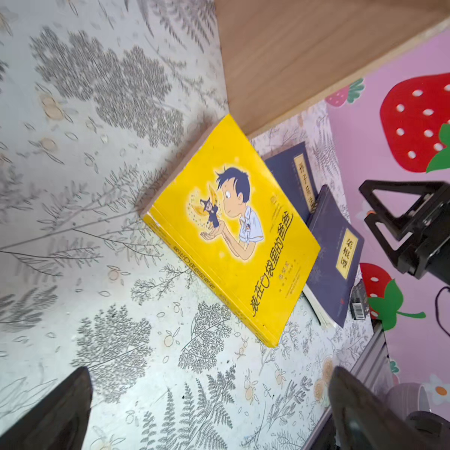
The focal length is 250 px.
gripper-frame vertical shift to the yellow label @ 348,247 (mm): 129 down
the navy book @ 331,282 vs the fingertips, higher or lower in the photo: higher
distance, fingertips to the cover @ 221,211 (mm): 181
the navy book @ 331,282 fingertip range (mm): 354
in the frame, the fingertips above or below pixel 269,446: above
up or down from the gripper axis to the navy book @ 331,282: down
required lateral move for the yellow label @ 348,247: right
